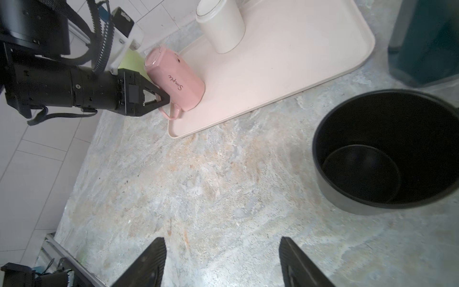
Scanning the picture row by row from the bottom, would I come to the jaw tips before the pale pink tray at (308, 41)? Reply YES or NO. YES
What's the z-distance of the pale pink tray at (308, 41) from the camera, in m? 0.272
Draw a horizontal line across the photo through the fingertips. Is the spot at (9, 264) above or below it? below
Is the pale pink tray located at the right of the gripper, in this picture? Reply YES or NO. YES
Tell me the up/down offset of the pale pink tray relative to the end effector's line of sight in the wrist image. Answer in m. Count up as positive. +0.123
